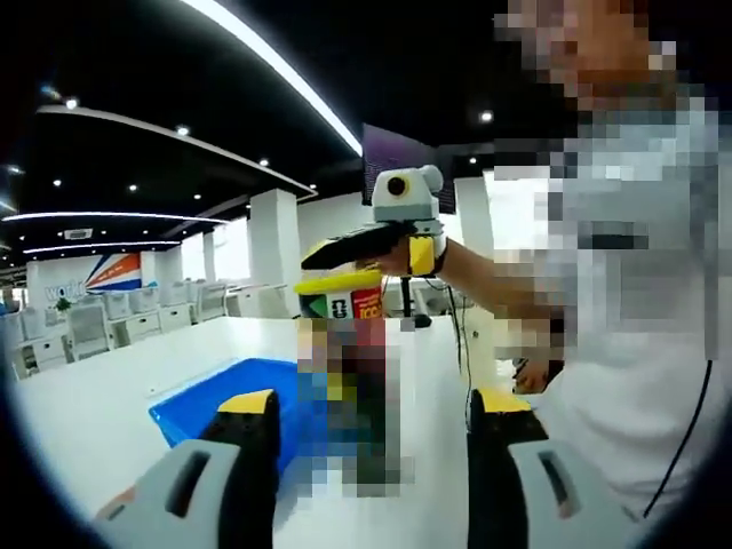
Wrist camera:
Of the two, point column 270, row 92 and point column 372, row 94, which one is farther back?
Point column 372, row 94.
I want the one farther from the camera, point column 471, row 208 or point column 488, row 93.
Point column 471, row 208.
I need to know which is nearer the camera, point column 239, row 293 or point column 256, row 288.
Point column 239, row 293.
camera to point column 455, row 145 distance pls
3.37 m.
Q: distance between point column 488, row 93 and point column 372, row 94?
1.41 m.
